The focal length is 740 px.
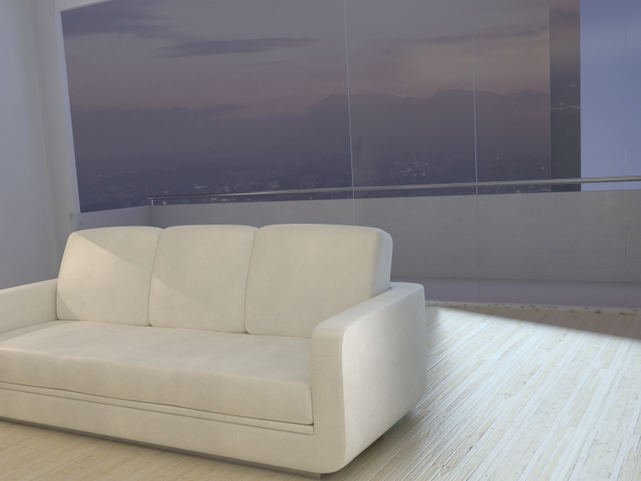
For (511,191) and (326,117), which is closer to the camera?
(511,191)

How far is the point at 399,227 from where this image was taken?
576 centimetres

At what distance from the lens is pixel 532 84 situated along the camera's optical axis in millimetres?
5179

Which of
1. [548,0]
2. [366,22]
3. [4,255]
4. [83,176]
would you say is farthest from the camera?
[83,176]

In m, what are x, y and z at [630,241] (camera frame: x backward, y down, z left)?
(-4.99, 0.01, -2.06)

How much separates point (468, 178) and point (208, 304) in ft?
8.85

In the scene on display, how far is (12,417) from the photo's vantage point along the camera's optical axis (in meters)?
3.35

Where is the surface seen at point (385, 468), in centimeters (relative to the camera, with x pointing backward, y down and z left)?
(-269, 84, -24)

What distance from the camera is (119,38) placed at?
10.5 m

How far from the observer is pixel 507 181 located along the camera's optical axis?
5329 mm

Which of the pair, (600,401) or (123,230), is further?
(123,230)

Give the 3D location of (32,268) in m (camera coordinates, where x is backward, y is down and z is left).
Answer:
(-7.29, 0.28, 2.88)

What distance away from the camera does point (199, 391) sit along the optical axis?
2786mm

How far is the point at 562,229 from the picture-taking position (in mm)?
5189

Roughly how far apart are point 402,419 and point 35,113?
5624 mm

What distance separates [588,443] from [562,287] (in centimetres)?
252

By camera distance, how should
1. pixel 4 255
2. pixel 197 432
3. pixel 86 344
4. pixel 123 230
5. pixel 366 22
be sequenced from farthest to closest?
pixel 4 255 > pixel 366 22 > pixel 123 230 > pixel 86 344 > pixel 197 432

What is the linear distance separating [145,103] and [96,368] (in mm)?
8188

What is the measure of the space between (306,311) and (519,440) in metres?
1.01

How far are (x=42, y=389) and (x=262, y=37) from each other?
336 inches

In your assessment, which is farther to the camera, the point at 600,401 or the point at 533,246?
the point at 533,246

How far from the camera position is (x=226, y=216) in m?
7.86

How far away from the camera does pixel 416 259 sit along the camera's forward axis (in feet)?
18.8
